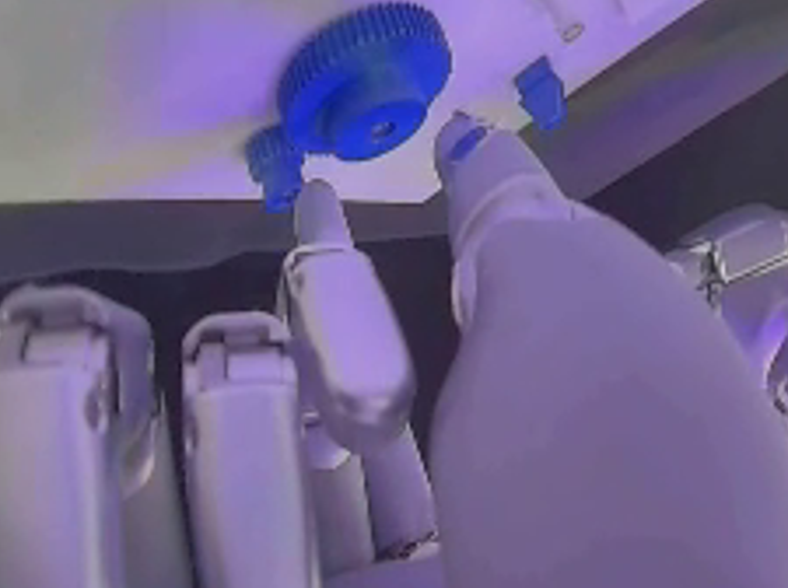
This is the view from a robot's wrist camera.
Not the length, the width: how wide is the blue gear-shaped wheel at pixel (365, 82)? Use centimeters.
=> 5.7
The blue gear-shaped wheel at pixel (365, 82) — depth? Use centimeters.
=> 13.8
